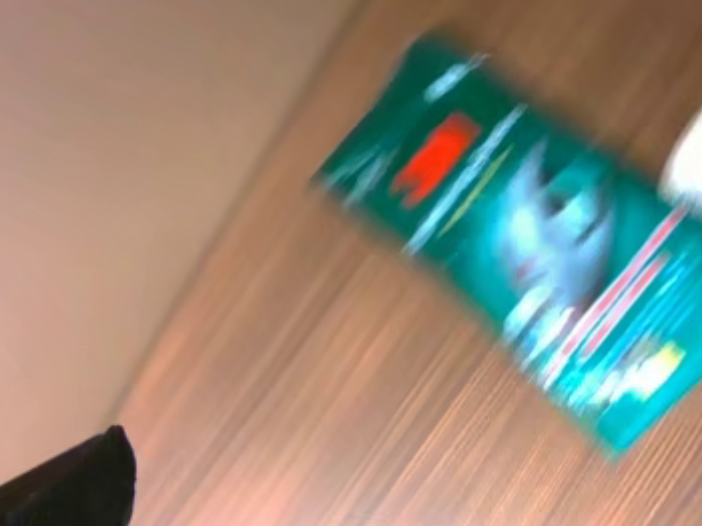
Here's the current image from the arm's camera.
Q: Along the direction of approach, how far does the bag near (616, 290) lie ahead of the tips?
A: 26.1 centimetres.
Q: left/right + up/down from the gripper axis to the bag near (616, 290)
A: Right 9.7 centimetres / down 12.0 centimetres.
